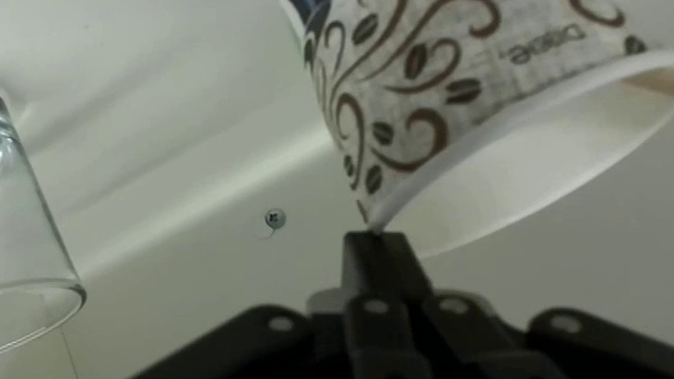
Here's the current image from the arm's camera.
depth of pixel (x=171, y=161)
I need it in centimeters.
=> 36.4
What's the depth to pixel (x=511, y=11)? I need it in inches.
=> 6.3
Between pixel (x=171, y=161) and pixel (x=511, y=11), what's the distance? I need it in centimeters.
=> 24.3
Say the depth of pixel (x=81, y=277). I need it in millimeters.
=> 444
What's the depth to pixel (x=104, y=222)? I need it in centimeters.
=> 39.7
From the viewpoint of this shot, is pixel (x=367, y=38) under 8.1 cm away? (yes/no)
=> no
